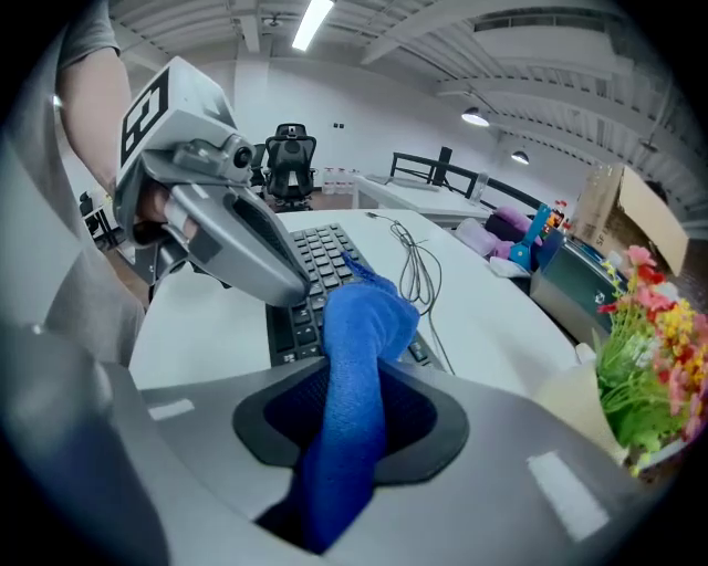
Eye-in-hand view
Is distance camera to point x=389, y=152 smaller than 200 centimetres? Yes or no? -> no
Taking point x=403, y=272 as the reference, how far behind it is point x=465, y=186 in depth, in centimetres? A rough figure will do. -> approx. 311 centimetres
Depth to the keyboard near x=316, y=264, please. Use centimetres. A rough figure will do. -> approx. 20 centimetres
